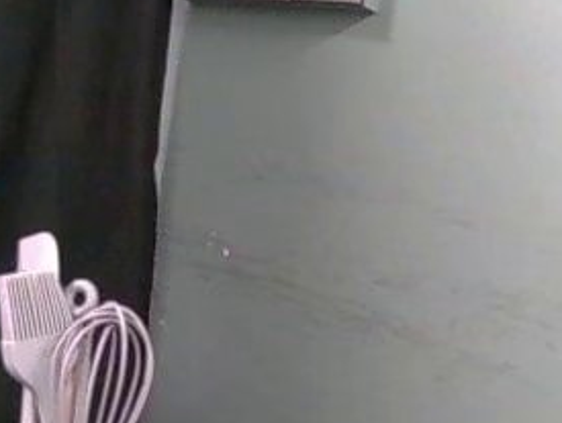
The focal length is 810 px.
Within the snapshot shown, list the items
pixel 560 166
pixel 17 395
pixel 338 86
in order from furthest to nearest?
pixel 17 395
pixel 338 86
pixel 560 166

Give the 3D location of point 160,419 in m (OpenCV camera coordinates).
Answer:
(-0.162, 0.280, 1.059)

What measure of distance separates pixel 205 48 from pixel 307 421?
18.46 inches

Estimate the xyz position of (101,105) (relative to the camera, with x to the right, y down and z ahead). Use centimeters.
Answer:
(-21.5, -12.5, 99.2)

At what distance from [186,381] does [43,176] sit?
311 mm

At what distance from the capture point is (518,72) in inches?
31.53

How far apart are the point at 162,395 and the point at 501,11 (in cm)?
62.7

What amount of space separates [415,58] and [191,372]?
47.9cm

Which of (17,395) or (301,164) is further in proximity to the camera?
(17,395)

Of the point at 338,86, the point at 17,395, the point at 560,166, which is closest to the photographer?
the point at 560,166

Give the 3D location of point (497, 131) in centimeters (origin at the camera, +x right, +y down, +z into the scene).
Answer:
(21.6, -7.8, 81.0)

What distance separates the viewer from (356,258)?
89.7cm

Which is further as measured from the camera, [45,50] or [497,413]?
[45,50]

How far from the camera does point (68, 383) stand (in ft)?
1.220

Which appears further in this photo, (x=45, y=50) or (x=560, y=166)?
(x=45, y=50)

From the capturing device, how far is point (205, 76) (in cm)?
101.3

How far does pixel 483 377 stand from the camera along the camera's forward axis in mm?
816

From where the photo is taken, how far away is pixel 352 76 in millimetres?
901

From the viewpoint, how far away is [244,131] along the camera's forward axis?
98.0cm

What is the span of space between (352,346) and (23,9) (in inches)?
20.68

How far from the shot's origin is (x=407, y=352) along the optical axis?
0.862 meters

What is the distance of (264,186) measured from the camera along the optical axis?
38.02 inches

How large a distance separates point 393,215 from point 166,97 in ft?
1.121
